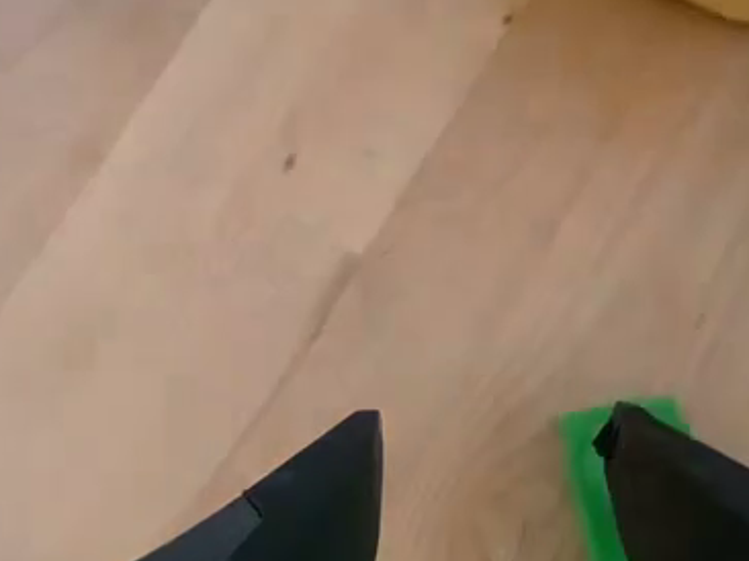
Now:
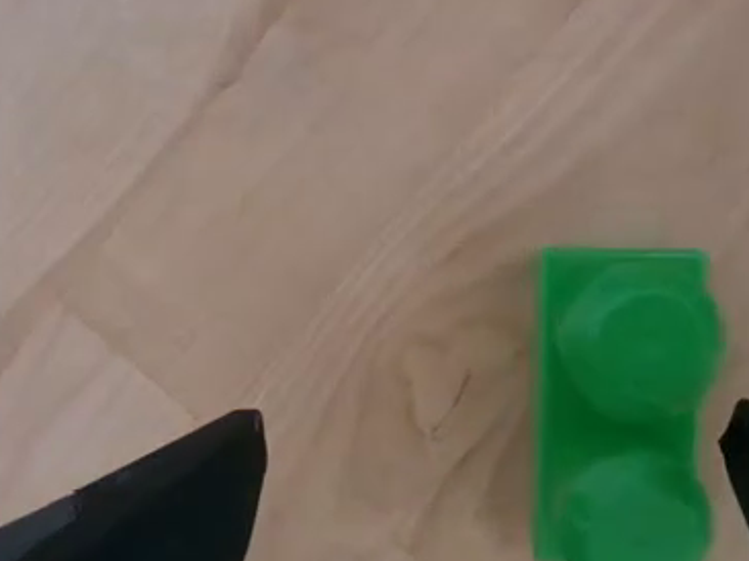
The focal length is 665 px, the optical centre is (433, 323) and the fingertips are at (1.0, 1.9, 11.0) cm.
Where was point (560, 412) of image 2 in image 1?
[602, 529]
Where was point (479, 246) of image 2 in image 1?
[515, 421]
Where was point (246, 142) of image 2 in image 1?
[335, 375]
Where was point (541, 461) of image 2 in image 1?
out of view
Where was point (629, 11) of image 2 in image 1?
[585, 239]
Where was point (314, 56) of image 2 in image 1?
[375, 309]
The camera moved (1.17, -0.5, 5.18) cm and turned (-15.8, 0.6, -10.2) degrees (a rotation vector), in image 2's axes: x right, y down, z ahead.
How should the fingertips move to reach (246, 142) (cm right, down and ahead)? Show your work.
Same point in image 1: (335, 375)
Lens distortion: small
With the camera's turn undone = (335, 375) rotated by (15.8, -0.6, 10.2) degrees = (335, 171)
Disparity in x = 335 - 246 = 89 px
Pixels from centre = 335 - 433 = -98 px
Depth = (focal length * move right - pixels from centre * move ahead) / disparity = (665 * 1.17 - (-98) * 5.18) / 89 = (778.05 - (-507.64)) / 89 = 1285.69 / 89 = 14.4 cm
Right of the camera = (x - centre x) * depth / focal length = (246 - 433) * 14.4 / 665 = -4.0 cm
Down from the camera = (y - centre y) * depth / focal length = (142 - 323) * 14.4 / 665 = -3.9 cm
Offset = (right, down, depth) - fingertips = (-4.0, -3.9, 14.4) - (1.0, 1.9, 11.0) = (-5.0, -5.8, 3.4) cm
Would closing now pinch that exact spot? no
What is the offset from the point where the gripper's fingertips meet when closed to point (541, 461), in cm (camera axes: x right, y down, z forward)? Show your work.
Same point in image 1: out of view, so can't triangulate
Estimated depth ~ 12.7 cm
Right of the camera = (x - centre x) * depth / focal length = (541 - 433) * 12.7 / 665 = 2.1 cm
Down from the camera = (y - centre y) * depth / focal length = (461 - 323) * 12.7 / 665 = 2.6 cm
Offset = (right, down, depth) - fingertips = (2.1, 2.6, 12.7) - (1.0, 1.9, 11.0) = (1.1, 0.7, 1.7) cm
Would closing now pinch that exact spot? maybe
